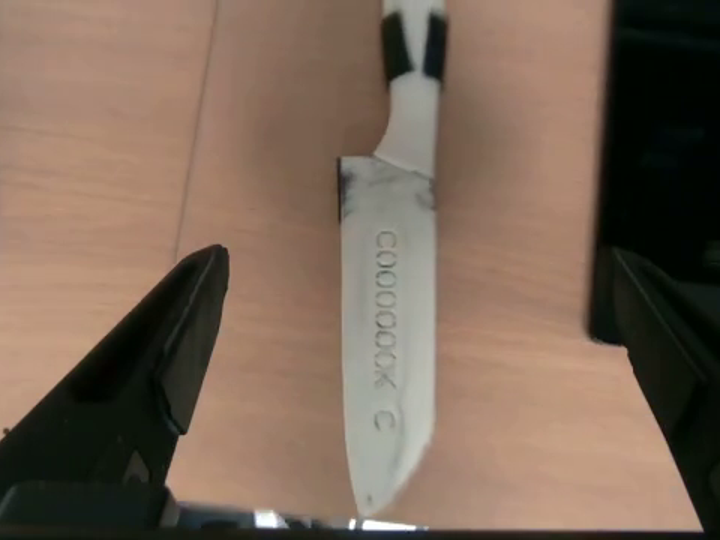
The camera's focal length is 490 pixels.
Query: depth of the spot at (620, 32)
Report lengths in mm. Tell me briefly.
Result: Roughly 259 mm from the viewpoint.
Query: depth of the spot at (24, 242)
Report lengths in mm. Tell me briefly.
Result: Roughly 247 mm from the viewpoint.
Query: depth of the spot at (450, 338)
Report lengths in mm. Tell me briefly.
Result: Roughly 240 mm from the viewpoint.
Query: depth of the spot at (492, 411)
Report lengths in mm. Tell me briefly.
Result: Roughly 236 mm from the viewpoint.
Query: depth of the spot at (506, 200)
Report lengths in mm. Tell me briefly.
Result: Roughly 249 mm from the viewpoint.
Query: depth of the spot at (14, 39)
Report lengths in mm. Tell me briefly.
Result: Roughly 262 mm from the viewpoint.
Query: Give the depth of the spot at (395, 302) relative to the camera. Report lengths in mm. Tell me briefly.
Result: Roughly 229 mm from the viewpoint.
